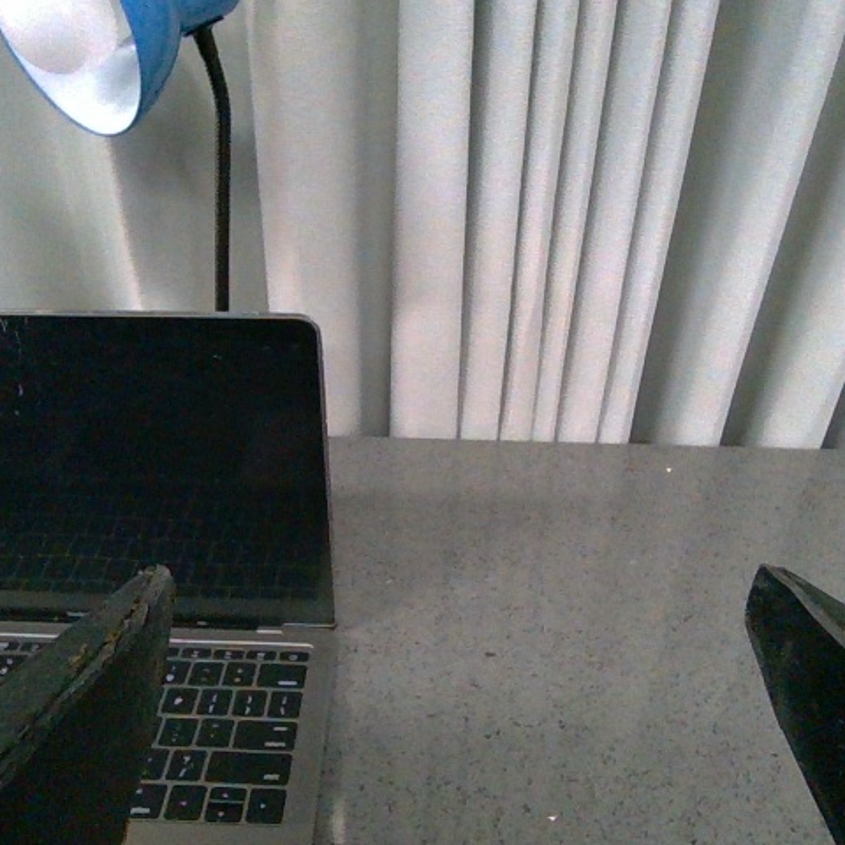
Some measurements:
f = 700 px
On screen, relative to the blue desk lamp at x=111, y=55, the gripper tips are lower.
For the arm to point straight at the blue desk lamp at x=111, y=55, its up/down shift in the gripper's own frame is 5.8 cm up.
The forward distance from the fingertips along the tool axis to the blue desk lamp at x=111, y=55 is 33.1 cm.
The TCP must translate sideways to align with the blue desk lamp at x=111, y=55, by 15.3 cm to the left.
